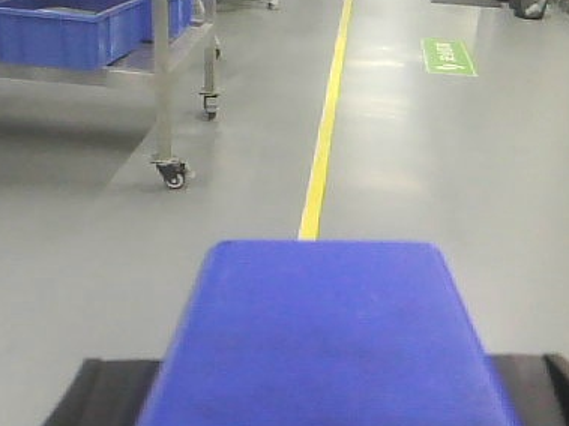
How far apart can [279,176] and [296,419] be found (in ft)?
8.510

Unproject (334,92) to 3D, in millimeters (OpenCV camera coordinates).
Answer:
(236, -578, 3555)

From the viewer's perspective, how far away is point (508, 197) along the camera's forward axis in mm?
2636

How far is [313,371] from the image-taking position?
8.8cm

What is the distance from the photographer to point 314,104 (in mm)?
3383

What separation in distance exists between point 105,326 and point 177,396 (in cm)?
180.2

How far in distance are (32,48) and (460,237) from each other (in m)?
1.401

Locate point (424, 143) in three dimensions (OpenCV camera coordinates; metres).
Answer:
(0.575, -0.289, 3.054)

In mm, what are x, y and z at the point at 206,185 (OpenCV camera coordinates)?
(-264, -95, 2552)

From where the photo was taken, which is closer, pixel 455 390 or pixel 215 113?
pixel 455 390

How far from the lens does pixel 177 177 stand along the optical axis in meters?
2.493

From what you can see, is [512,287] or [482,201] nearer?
[512,287]

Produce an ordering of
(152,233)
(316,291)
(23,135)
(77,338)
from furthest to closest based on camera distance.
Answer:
(23,135), (152,233), (77,338), (316,291)

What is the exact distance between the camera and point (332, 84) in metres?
3.676

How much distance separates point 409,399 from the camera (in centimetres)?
8.2

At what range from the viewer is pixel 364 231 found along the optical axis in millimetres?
2362

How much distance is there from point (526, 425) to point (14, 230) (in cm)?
224.9

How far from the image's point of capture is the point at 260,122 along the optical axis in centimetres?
315.5

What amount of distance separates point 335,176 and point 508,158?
75.5cm

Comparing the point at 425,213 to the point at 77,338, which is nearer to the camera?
the point at 77,338

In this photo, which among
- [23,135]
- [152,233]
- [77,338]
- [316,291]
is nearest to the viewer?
[316,291]

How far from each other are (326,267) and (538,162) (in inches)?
118.83

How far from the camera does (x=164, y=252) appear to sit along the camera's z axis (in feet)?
7.055
